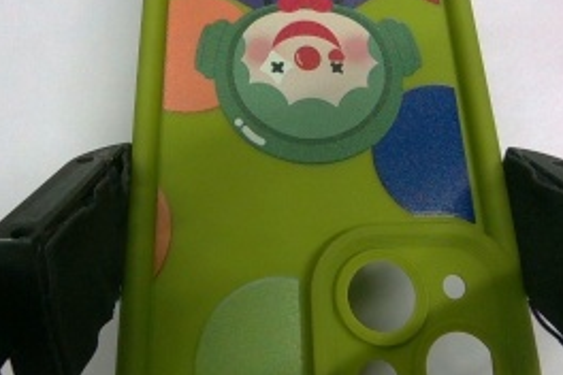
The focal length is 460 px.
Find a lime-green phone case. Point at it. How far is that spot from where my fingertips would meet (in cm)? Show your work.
Where the fingertips would meet: at (312, 188), depth ≈ 11.4 cm
Lime-green phone case: at (325, 290), depth ≈ 7.9 cm
Forward = object depth - fingertip depth = 7.9 - 11.4 = -3.5 cm
Right of the fingertips ≈ -0.1 cm
Down from the fingertips ≈ 1.5 cm
Distance = sqrt(forward^2 + right^2 + down^2) = sqrt((-3.5)^2 + (-0.1)^2 + 1.5^2) = 3.8 cm
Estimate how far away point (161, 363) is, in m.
0.07
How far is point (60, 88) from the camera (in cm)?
15.9
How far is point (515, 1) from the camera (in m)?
0.17
